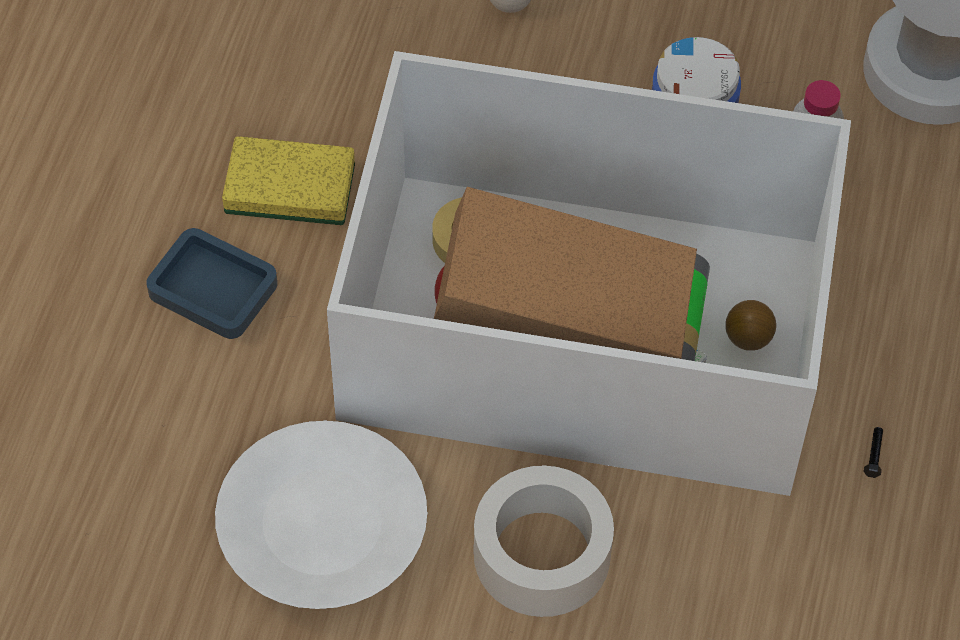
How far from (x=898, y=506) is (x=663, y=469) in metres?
0.194

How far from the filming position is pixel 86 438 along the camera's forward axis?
1.977 m

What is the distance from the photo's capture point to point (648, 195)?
2074 millimetres

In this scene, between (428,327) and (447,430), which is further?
(447,430)

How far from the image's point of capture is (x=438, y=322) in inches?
72.44

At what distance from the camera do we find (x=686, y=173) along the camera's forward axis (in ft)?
6.684

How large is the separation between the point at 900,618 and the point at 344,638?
0.441 m

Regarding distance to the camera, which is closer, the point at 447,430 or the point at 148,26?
the point at 447,430

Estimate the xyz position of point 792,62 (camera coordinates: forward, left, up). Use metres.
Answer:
(2.197, -0.287, 0.237)

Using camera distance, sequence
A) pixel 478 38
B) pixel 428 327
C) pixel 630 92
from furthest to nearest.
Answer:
pixel 478 38 > pixel 630 92 > pixel 428 327

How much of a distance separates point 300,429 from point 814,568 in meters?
0.432

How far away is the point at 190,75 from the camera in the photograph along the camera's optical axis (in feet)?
7.158

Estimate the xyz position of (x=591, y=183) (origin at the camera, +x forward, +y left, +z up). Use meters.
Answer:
(2.075, -0.097, 0.119)

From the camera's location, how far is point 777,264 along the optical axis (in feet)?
6.801

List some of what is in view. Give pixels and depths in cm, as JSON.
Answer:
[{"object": "ball", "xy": [750, 325], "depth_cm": 199.3}]

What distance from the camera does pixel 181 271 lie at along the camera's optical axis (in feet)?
6.768

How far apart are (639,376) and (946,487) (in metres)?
0.300

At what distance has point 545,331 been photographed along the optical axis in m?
1.876
